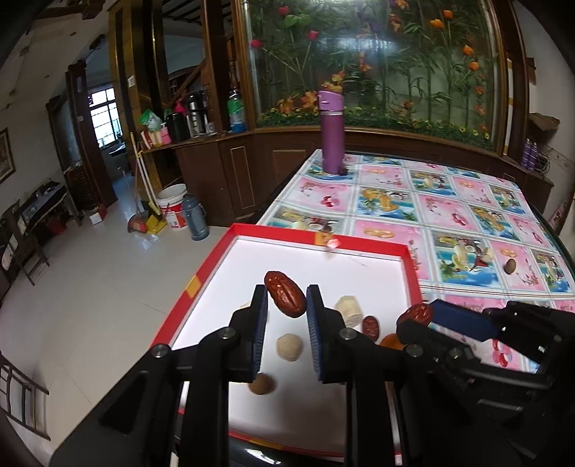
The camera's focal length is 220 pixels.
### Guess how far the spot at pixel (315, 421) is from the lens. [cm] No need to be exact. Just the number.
14

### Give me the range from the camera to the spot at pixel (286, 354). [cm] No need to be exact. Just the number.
18

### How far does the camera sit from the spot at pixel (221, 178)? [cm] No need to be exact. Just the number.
149

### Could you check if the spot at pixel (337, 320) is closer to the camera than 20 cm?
Yes.

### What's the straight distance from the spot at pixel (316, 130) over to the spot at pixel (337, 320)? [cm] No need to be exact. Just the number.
135

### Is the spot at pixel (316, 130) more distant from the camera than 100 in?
No.

